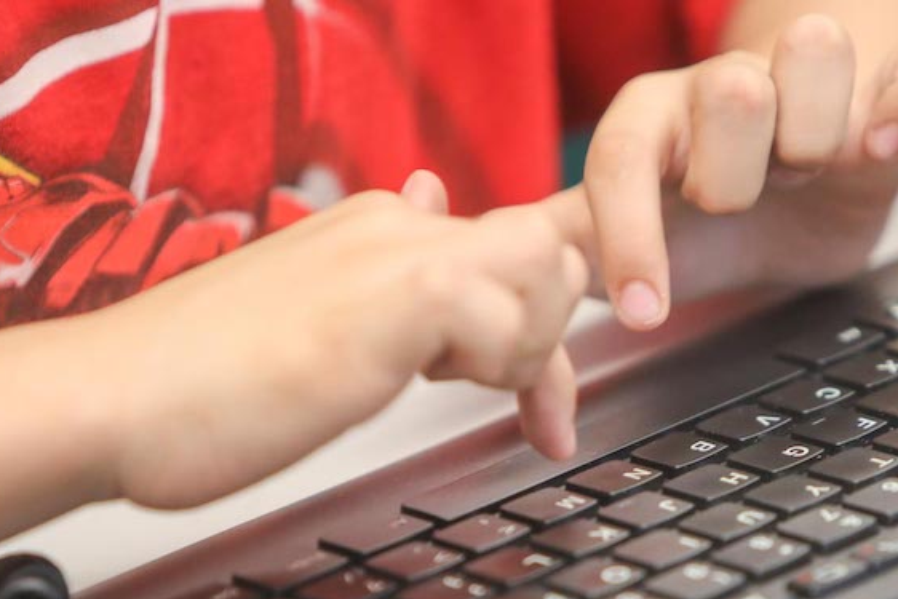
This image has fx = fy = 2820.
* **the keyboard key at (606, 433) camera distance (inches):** 27
